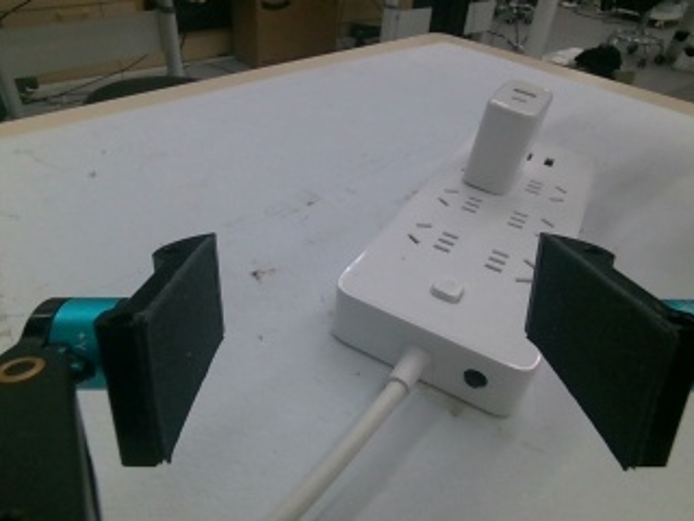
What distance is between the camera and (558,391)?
8.03 inches

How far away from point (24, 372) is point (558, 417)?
191 millimetres

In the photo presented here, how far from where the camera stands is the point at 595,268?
3.48 inches

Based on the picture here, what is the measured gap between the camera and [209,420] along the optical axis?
180mm

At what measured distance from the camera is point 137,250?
25.5 centimetres

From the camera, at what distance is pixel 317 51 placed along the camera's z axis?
2.561 metres

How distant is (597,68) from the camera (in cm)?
196.2

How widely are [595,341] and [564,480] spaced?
0.373ft

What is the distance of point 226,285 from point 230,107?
0.235m

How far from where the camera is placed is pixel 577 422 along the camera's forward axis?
193 mm

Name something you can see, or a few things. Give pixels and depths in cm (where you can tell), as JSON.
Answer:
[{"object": "white cord", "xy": [352, 450]}, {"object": "round button", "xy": [450, 289], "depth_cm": 20.0}]

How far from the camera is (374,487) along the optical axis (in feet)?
0.543

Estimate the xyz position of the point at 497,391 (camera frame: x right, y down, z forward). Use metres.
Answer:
(0.058, 0.051, 0.183)

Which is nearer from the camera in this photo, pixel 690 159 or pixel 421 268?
pixel 421 268

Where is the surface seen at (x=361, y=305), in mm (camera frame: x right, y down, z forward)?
(6, 18, 195)

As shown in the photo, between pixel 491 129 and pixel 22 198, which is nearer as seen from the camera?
pixel 491 129

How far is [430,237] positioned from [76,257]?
0.610 feet
